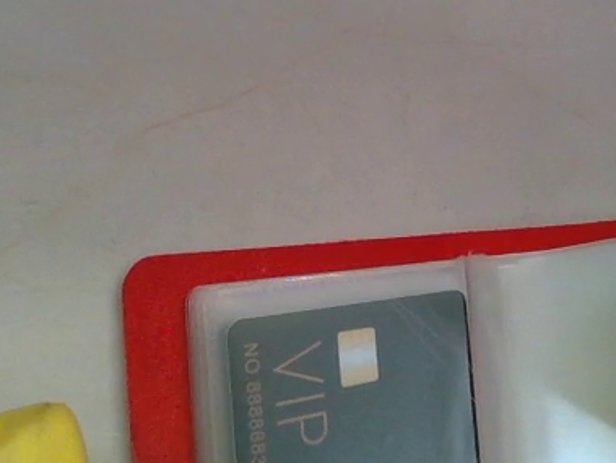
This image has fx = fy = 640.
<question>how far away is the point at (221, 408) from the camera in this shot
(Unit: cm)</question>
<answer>Estimated at 12.8 cm.</answer>
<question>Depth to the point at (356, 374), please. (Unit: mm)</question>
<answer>Roughly 135 mm from the viewpoint.</answer>
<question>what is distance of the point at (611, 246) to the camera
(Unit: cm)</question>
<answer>Depth: 16.7 cm.</answer>
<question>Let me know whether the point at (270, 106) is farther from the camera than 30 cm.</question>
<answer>no</answer>
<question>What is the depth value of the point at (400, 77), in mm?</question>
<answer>About 149 mm.</answer>
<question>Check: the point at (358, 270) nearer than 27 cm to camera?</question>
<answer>yes</answer>
